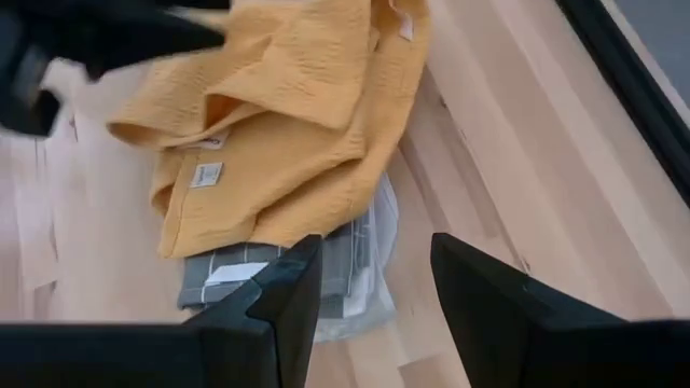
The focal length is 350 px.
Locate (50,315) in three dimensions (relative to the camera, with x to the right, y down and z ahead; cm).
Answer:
(-31.6, 13.0, 37.1)

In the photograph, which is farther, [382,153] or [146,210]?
[146,210]

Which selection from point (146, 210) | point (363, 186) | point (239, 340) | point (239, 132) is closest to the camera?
point (239, 340)

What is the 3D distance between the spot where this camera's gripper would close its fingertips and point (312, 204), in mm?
143

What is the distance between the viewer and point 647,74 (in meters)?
0.308

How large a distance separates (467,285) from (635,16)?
0.386m

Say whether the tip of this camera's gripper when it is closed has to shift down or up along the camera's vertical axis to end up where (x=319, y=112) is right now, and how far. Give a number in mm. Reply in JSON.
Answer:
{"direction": "up", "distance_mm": 77}

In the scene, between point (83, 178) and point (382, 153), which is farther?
point (83, 178)

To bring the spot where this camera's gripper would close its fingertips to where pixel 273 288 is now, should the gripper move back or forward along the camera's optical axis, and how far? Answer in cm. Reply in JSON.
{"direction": "back", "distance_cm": 4.0}

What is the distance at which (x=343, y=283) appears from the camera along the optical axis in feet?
0.787

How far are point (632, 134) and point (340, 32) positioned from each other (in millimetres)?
275

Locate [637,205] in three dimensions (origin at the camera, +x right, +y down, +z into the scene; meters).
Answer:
(0.255, 0.010, 0.299)

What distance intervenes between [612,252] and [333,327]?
9.89 inches

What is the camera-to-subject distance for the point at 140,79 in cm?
41.2

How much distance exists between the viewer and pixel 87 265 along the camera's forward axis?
1.230ft

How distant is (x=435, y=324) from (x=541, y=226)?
0.129 m

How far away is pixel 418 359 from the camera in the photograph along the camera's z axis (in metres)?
0.306

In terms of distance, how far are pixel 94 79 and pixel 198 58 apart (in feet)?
0.399

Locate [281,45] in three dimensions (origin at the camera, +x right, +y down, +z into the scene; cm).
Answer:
(-5.2, -12.3, 28.8)

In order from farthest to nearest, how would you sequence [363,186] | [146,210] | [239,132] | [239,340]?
[146,210] > [239,132] > [363,186] > [239,340]

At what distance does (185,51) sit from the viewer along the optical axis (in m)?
0.207

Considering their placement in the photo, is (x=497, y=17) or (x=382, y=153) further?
(x=497, y=17)

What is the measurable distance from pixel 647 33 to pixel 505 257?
24.1cm

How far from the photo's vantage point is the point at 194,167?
0.309 meters

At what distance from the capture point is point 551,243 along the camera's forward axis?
306 millimetres

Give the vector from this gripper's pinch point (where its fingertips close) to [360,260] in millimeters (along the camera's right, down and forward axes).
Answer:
(1, 30, 149)

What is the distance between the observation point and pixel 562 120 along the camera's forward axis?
0.324 meters
